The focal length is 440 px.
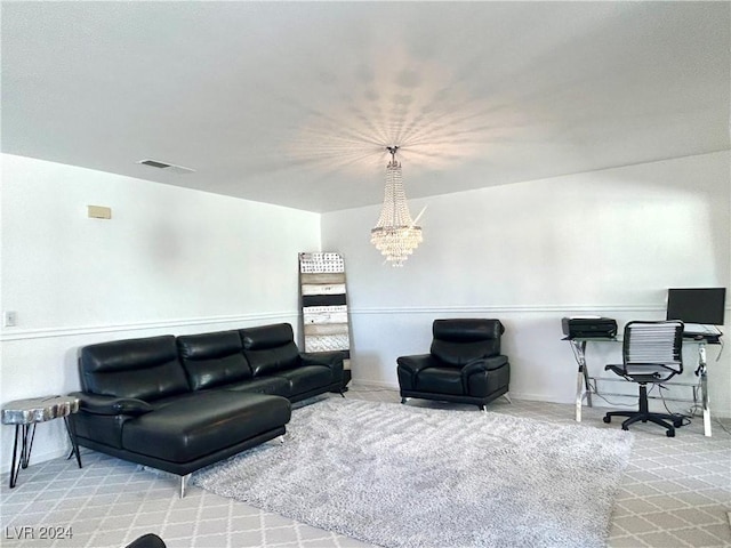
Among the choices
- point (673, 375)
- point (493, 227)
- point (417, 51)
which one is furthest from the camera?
point (493, 227)

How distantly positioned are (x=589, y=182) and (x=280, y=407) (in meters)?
3.86

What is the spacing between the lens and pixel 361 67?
2291 millimetres

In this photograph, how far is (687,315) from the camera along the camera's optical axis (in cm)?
405

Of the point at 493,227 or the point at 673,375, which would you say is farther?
the point at 493,227

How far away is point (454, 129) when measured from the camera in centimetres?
324

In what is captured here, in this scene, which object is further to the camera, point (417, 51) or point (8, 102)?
point (8, 102)

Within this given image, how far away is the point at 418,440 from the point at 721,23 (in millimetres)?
3220

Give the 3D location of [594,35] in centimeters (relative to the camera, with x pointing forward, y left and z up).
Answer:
(207, -107, 111)

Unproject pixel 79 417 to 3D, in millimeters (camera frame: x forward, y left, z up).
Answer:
(3422, 2202, -1103)

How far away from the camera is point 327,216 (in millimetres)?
6602

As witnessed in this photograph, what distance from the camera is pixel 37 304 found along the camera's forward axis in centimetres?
359

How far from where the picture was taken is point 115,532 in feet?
7.89

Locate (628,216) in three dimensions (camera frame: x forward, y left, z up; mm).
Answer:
(4539, -2688, 589)

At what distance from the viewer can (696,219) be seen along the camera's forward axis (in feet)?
13.9

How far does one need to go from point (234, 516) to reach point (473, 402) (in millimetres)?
2572

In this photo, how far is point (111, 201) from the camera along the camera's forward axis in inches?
163

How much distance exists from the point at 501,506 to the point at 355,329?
157 inches

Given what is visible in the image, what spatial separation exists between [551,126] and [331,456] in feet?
9.69

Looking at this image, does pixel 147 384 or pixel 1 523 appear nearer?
pixel 1 523

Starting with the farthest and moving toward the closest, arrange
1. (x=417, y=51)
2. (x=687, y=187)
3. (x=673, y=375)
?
(x=687, y=187)
(x=673, y=375)
(x=417, y=51)

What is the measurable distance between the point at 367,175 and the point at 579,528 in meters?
3.37

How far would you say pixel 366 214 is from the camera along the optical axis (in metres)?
6.18
